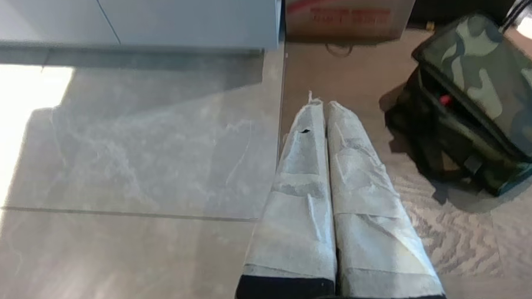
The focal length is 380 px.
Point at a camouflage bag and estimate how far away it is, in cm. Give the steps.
Position in the image: (490, 118)
Edges: (431, 176), (530, 59)
Size in the image = √((530 - 431)² + (176 - 59)²) = 153 px
Actual size ≈ 29.4 cm
Distance from the camera = focal length · actual size / size in the image = 380 · 29.4 / 153 = 73.0 cm
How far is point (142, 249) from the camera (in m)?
0.708
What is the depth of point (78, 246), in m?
0.711
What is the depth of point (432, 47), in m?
0.754
